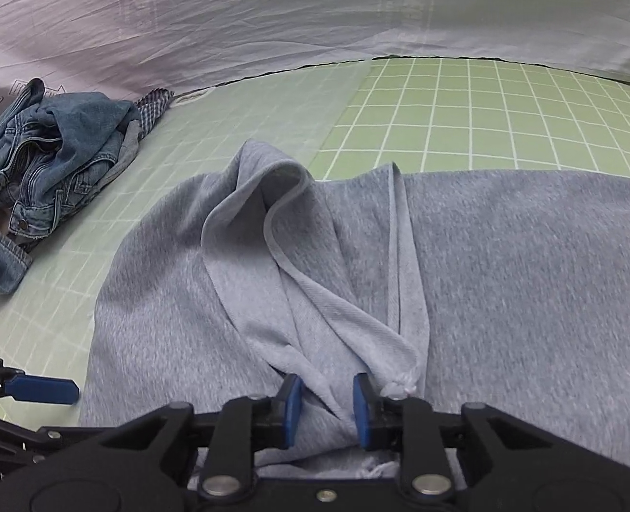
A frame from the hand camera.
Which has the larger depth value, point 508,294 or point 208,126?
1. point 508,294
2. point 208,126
2
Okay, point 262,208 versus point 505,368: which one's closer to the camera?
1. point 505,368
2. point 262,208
1
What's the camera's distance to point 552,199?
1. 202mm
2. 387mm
1
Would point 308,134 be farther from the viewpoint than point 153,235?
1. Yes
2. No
1
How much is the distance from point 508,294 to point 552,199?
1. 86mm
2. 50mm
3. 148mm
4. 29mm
1
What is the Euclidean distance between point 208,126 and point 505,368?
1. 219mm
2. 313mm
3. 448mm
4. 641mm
3
